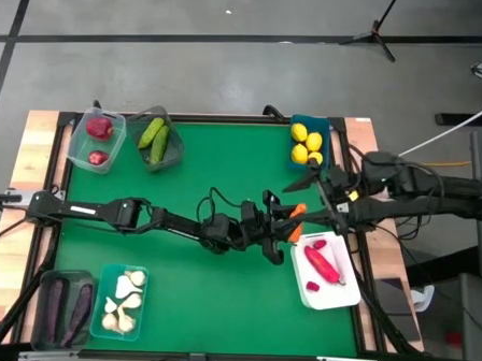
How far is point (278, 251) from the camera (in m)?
0.787
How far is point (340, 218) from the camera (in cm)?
69.8
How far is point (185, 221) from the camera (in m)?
0.860
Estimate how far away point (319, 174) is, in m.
0.775
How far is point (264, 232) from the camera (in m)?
0.798
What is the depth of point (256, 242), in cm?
82.7
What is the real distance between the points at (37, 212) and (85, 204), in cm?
13.7
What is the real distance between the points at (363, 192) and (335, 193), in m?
0.063
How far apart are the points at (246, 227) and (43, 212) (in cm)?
53.4
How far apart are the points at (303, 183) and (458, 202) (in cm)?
39.3
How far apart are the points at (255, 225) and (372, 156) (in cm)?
28.2
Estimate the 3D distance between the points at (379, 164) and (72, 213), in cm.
72.3
